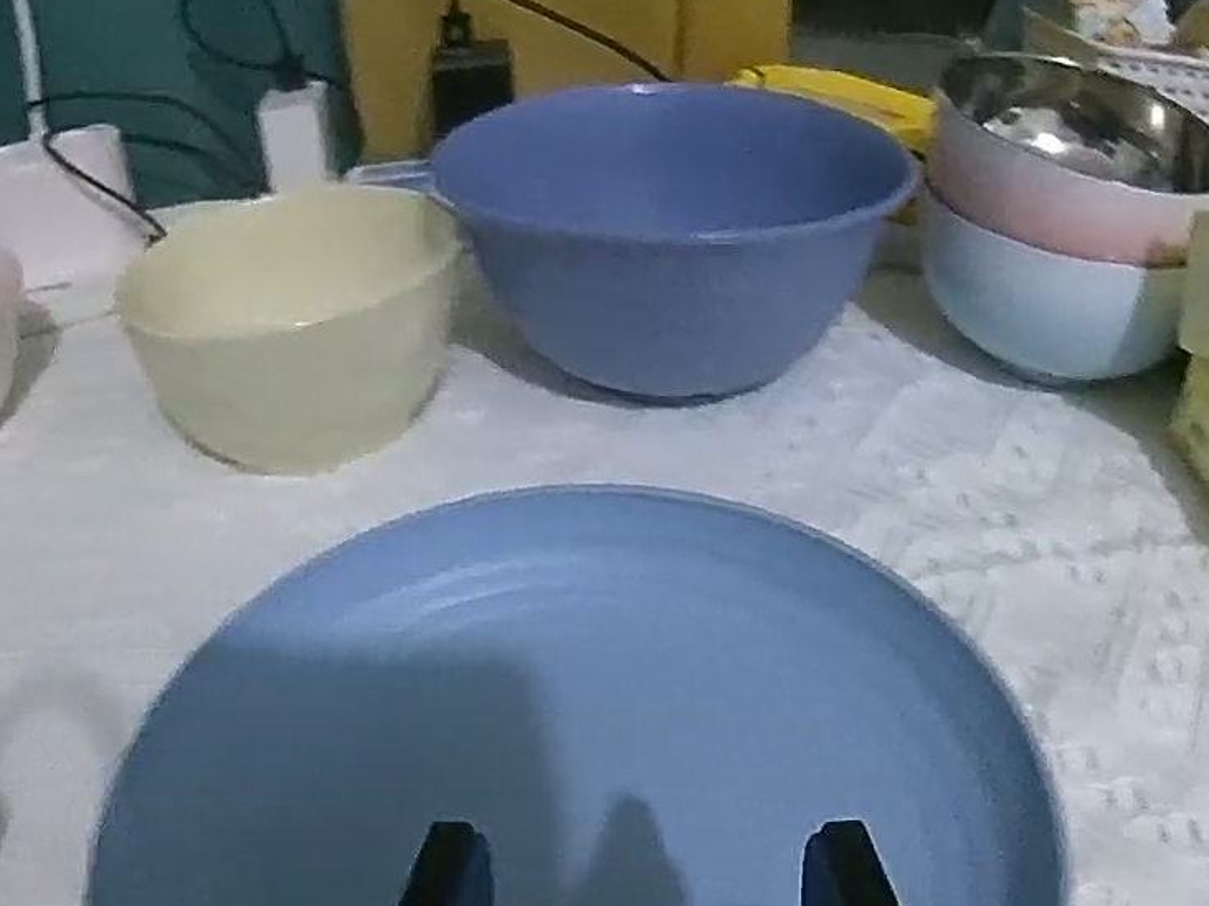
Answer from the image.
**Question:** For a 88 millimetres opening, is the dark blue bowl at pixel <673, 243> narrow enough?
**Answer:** no

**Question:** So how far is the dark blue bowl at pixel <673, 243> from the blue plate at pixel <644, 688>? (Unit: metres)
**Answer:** Best guess: 0.121 metres.

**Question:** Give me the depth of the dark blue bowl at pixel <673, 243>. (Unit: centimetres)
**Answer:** Looks like 26.6 centimetres.

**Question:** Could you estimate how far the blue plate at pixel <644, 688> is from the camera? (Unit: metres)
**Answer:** 0.236 metres, roughly.

